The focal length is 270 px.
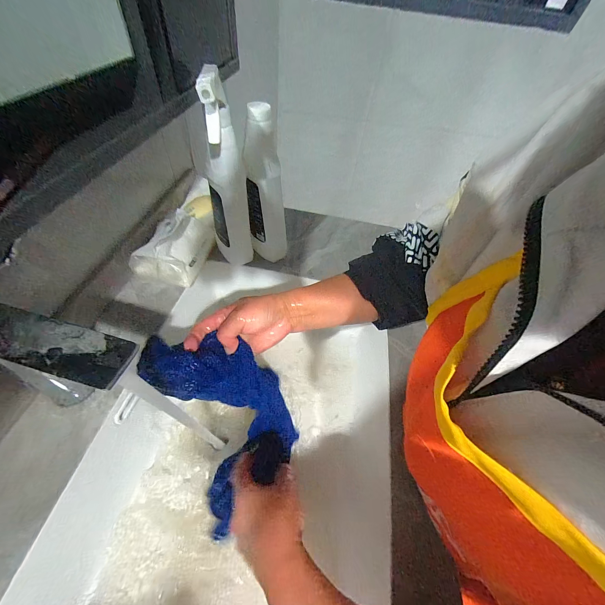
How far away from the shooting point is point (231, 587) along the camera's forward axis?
314 mm

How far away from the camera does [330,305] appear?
342 millimetres

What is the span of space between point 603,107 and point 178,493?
0.542 metres

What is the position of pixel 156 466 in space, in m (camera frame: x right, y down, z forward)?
(-0.204, 0.230, 0.379)

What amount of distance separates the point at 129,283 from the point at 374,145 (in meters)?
1.335

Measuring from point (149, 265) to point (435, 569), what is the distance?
49.7 cm

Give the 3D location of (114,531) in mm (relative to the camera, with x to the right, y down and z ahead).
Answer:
(-227, 276, 327)

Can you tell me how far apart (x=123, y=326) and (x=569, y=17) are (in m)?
1.606

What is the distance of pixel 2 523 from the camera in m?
0.254

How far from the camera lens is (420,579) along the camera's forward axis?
23.3 centimetres

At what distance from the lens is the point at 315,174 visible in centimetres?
156.3

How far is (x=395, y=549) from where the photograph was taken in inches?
9.98

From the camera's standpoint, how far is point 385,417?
0.439 metres

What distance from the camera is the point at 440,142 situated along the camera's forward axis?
4.240 feet

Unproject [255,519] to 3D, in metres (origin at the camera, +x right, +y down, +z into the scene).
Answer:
(-0.042, 0.192, 0.240)

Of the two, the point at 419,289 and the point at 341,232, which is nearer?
the point at 419,289

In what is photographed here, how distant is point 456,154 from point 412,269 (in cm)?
136.6

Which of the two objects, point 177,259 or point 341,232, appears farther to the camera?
point 341,232

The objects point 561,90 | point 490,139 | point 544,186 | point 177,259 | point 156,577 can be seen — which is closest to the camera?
point 544,186

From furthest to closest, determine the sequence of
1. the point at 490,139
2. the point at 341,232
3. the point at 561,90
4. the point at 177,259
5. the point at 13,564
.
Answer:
the point at 490,139, the point at 561,90, the point at 341,232, the point at 177,259, the point at 13,564

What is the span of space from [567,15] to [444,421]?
151.5 centimetres

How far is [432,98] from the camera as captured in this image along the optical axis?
118.5 cm

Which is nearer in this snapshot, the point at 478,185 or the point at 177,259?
the point at 478,185
